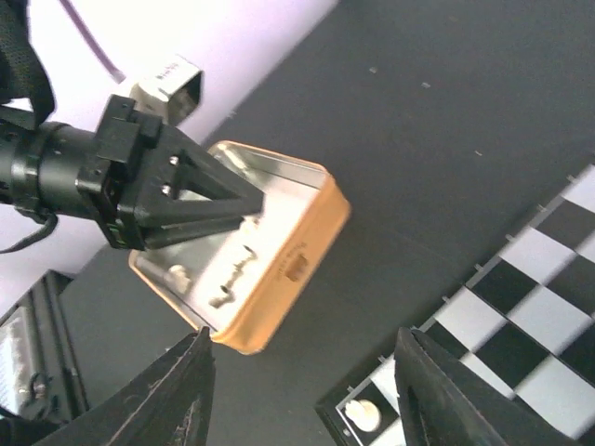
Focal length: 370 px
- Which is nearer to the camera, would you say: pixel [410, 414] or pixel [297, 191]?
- Pixel [410, 414].
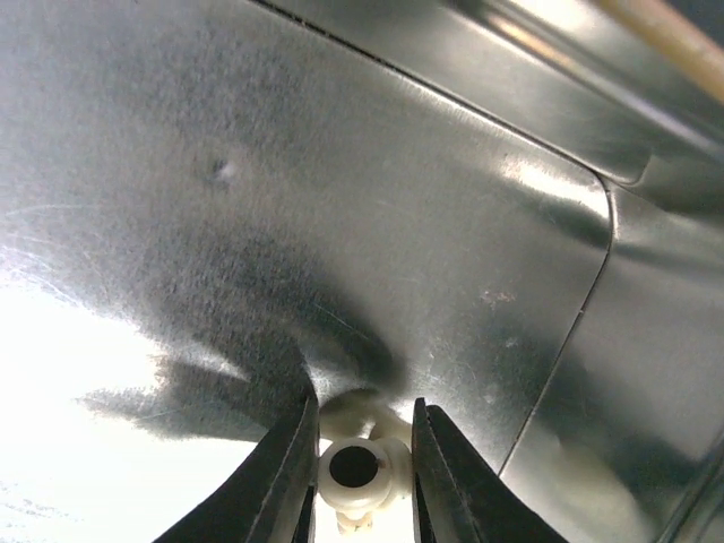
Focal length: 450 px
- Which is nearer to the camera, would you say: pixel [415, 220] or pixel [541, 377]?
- Pixel [415, 220].
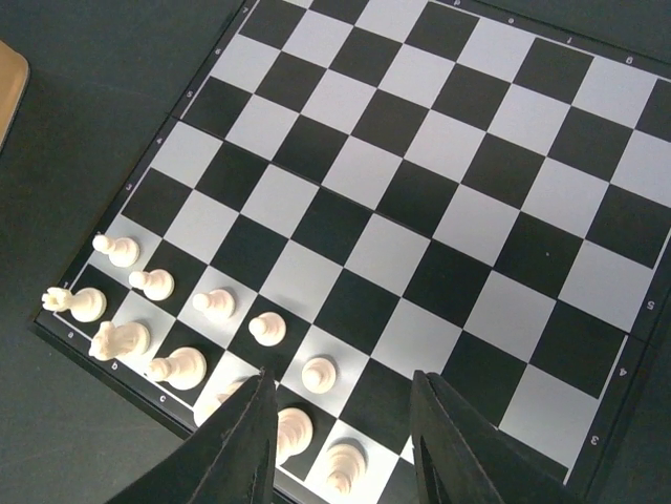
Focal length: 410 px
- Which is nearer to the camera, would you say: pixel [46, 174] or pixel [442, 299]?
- Pixel [442, 299].
